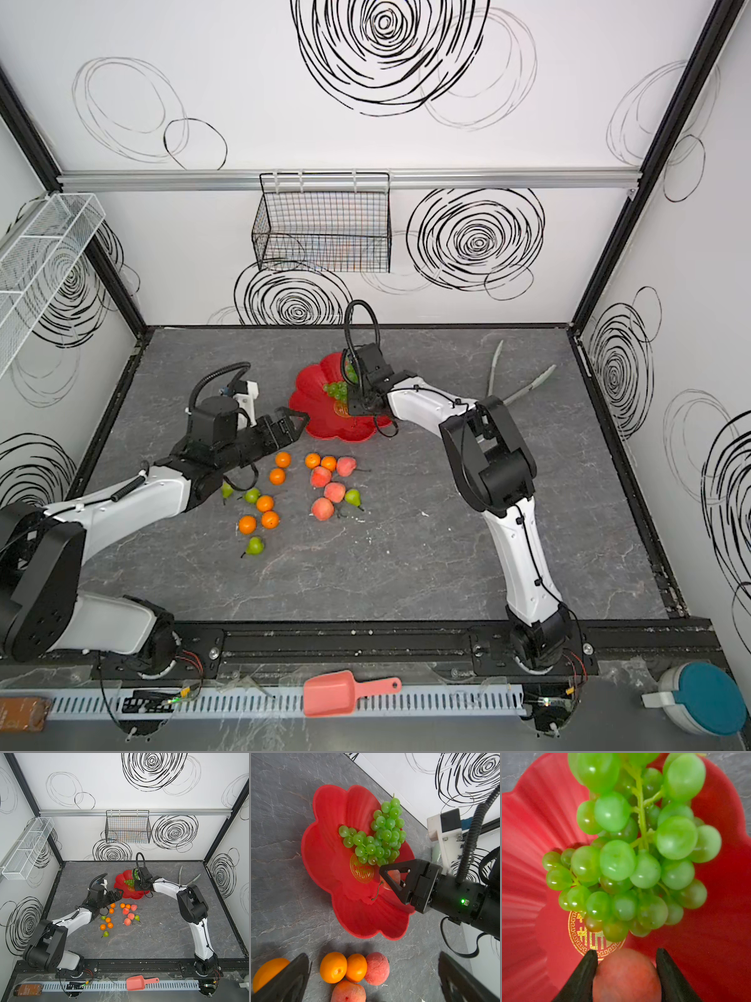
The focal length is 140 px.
The vertical component of the grapes near 632,865's offset from the gripper axis, in the wrist image, is six centimetres up.
